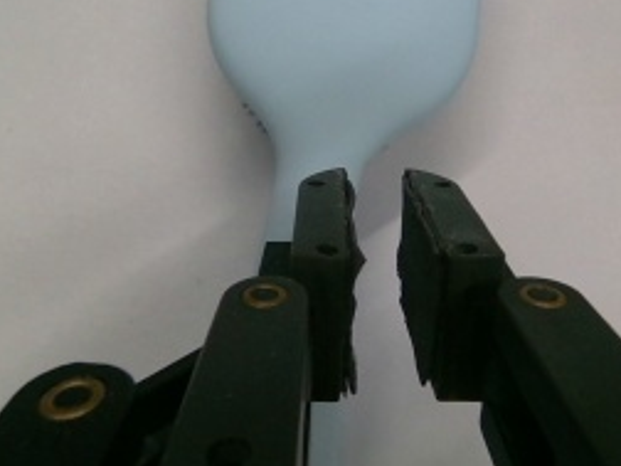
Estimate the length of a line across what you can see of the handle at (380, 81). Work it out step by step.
Real size ≈ 5.9 cm
Opposite edges: (230, 81), (462, 81)
Size in pixels = 462 - 230 = 232 px
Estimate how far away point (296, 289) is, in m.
0.08
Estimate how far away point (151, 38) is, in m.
0.17
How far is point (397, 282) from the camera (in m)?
0.15
